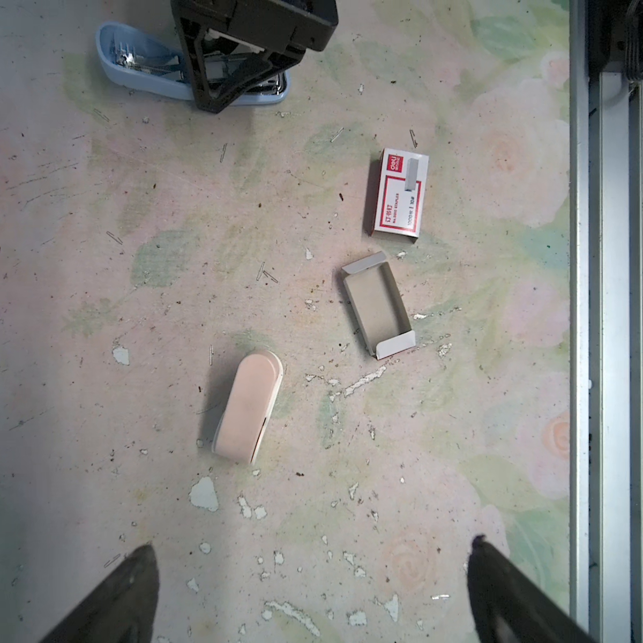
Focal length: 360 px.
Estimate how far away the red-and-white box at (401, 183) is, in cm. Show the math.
Physical size ≈ 5.2 cm
Edges: (396, 234), (405, 151)
Size in the image = sqrt((405 - 396)^2 + (234 - 151)^2) = 83 px
Distance = focal length * physical size / size in the image = 360 * 5.2 / 83 = 22.6 cm
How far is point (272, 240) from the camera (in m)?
0.242
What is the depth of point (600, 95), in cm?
25.8
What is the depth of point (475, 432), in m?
0.246
